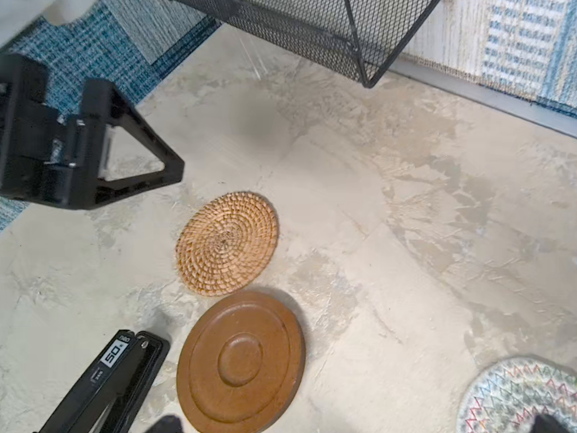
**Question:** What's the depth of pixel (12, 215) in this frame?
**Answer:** 60 centimetres

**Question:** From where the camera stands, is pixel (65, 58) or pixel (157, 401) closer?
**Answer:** pixel (157, 401)

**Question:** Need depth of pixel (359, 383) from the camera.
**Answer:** 28 centimetres

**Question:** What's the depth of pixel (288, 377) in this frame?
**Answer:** 29 centimetres

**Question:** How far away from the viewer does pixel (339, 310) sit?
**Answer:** 31 centimetres

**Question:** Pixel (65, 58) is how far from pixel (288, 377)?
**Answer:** 50 centimetres

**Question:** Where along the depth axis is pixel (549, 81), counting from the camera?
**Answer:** 33 centimetres

